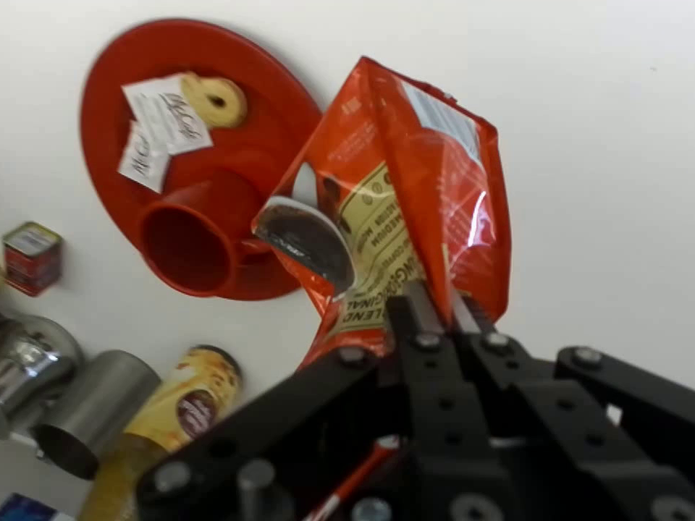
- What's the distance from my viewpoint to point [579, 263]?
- Looking through the camera, point [579, 263] is about 417 mm away.
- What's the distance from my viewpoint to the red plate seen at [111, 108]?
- Looking through the camera, the red plate seen at [111, 108] is about 474 mm away.
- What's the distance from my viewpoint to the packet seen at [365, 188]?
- Looking through the camera, the packet seen at [365, 188] is about 170 mm away.
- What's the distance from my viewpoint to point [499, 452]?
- Looking through the camera, point [499, 452] is about 95 mm away.
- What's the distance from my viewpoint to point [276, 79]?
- Looking through the camera, point [276, 79] is about 407 mm away.
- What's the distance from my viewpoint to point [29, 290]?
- Looking through the camera, point [29, 290] is about 603 mm away.
